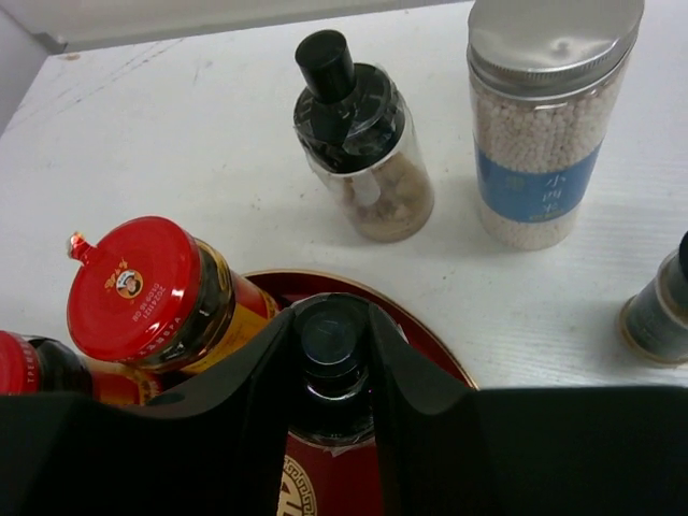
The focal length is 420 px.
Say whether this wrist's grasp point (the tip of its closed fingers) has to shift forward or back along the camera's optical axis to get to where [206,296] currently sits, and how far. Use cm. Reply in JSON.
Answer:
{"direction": "forward", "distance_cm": 3.4}

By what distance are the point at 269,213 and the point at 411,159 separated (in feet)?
0.480

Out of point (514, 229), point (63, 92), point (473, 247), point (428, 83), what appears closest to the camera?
point (514, 229)

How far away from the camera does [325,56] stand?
0.191 metres

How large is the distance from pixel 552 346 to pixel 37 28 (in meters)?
0.775

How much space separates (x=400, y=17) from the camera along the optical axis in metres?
0.383

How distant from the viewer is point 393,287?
288 mm

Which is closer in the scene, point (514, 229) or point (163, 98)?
point (514, 229)

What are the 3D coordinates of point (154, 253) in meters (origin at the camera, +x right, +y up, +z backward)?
(-0.082, 0.004, -0.180)

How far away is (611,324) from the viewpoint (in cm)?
23.8

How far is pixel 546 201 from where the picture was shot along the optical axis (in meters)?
0.212

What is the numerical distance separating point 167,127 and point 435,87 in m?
0.273

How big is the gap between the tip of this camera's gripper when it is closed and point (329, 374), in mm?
29

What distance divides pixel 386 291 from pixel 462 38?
0.748ft

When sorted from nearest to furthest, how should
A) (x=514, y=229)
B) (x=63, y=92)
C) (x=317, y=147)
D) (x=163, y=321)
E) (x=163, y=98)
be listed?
1. (x=163, y=321)
2. (x=317, y=147)
3. (x=514, y=229)
4. (x=163, y=98)
5. (x=63, y=92)

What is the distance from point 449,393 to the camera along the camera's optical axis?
0.244 feet

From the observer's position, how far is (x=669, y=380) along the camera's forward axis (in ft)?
0.720

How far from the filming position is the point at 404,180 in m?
0.249

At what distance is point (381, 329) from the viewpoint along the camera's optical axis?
0.390 ft

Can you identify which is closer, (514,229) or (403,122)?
(403,122)

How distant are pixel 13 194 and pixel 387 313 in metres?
0.475

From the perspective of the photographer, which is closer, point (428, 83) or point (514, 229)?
point (514, 229)

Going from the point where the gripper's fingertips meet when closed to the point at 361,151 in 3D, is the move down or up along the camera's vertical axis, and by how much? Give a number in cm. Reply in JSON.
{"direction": "up", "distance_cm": 7.6}

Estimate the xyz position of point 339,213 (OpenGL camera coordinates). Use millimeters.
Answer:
(-5, 37, -325)

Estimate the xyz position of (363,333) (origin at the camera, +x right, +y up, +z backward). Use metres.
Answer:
(0.005, -0.022, -0.128)

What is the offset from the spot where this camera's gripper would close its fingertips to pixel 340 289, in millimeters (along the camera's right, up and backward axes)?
(1, 1, -127)

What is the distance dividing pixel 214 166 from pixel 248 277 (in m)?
0.144
